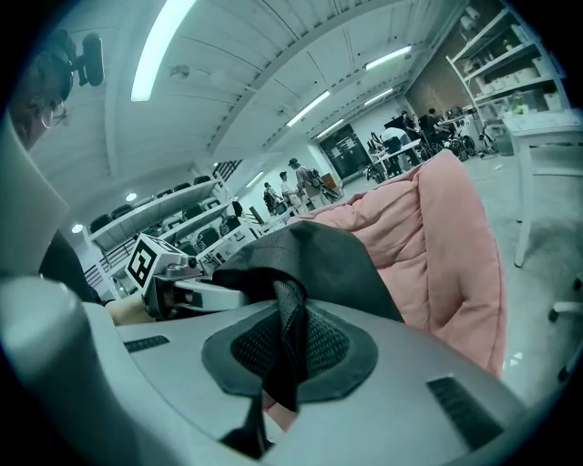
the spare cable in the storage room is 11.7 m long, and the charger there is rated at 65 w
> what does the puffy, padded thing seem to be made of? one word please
fabric
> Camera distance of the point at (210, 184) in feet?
It's about 6.6 ft away.
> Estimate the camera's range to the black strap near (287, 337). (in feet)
Somewhere near 0.3 ft.
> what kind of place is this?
a big indoor workshop or lab
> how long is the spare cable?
11.7 m
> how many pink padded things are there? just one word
one
